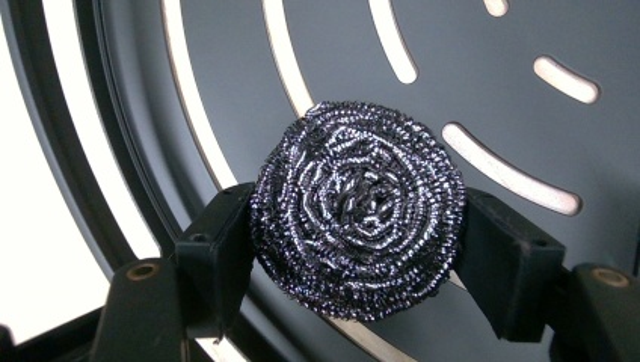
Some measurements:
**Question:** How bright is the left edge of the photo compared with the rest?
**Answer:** The left edge is very bright, almost pure white, while much of the rest is dark.

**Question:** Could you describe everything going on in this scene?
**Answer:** A shiny, coiled metal scourer sits between the two black jaws of a gripper. Behind it is a dark grey, rounded surface with curved slots cut through it, and pale areas show through the slots and along the left side.

**Question:** How far into the scene is pixel <36, 225>, counting from the camera?
**Answer:** Around 137 millimetres.

**Question:** For the log: distance between pixel <36, 225> and the steel wool scourer seen at <356, 219>?
**Answer:** Around 143 millimetres.

**Question:** What's the depth of the steel wool scourer seen at <356, 219> in this frame?
**Answer:** Around 71 millimetres.

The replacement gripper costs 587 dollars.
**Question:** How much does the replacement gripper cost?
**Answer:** 587 dollars

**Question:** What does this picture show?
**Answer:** It shows a round metallic scouring pad between two black gripper jaws, in front of a dark grey surface with curved slots.

**Question:** Does the camera see pixel <46, 192> from a shorter distance than pixel <615, 36>? (yes/no)
**Answer:** No.

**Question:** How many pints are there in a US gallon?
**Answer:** There are 8 pints in a US gallon.

